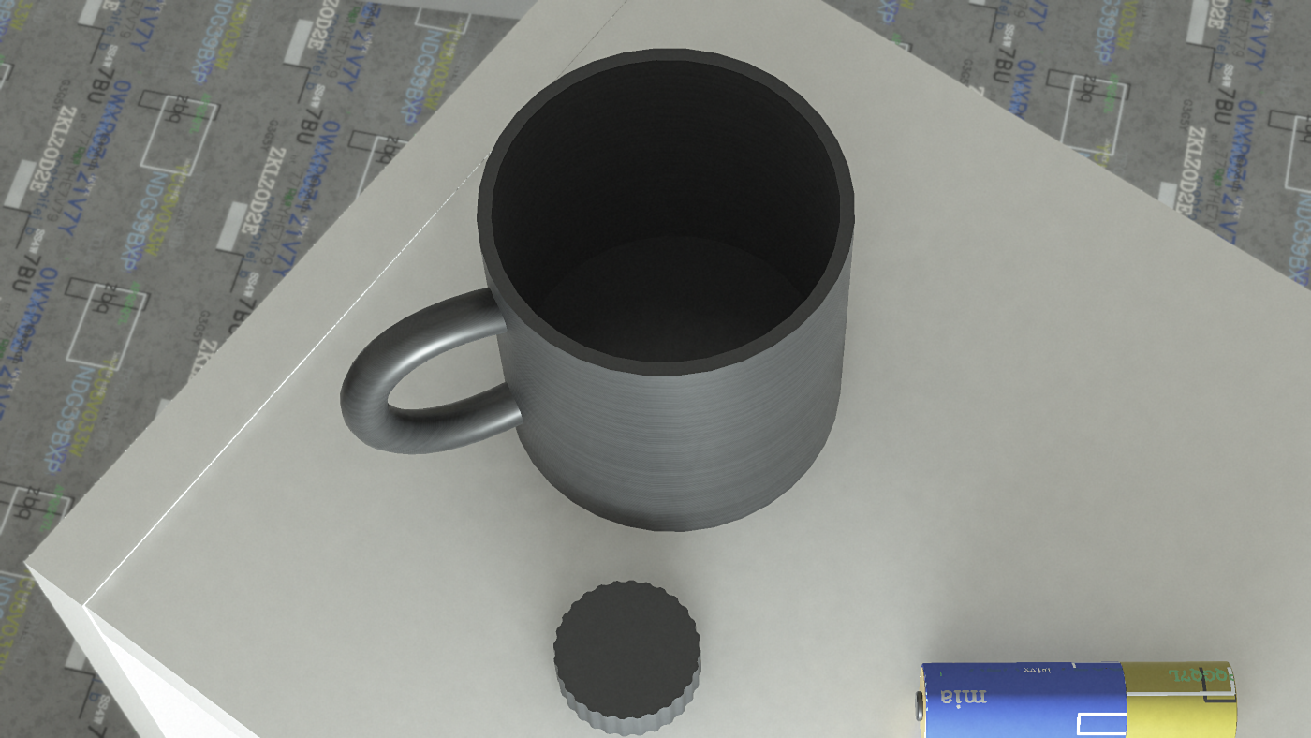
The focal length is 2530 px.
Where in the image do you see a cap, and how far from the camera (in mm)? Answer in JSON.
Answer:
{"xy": [627, 657], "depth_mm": 543}

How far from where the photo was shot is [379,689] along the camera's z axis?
55.3cm

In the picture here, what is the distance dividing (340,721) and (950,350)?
16.3 centimetres

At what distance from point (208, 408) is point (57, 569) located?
5.0 cm

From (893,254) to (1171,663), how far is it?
0.397 ft

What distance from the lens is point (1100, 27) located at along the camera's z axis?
2.297 metres

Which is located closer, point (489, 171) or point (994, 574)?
point (489, 171)

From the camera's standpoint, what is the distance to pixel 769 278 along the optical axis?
1.941 feet

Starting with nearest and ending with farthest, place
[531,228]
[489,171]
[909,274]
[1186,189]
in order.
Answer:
1. [489,171]
2. [531,228]
3. [909,274]
4. [1186,189]

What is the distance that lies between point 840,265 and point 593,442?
0.067 meters

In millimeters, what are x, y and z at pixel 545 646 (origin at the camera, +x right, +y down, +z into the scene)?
(-24, 61, 557)

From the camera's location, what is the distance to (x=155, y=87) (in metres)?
2.297

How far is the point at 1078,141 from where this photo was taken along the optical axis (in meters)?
2.244

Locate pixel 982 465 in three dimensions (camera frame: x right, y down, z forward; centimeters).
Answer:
(7.4, 2.2, 57.3)

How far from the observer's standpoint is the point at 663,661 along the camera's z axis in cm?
54.2

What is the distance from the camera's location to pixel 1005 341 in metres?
0.587

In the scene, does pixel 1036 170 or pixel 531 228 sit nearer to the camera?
pixel 531 228

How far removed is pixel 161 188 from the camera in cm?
224.9
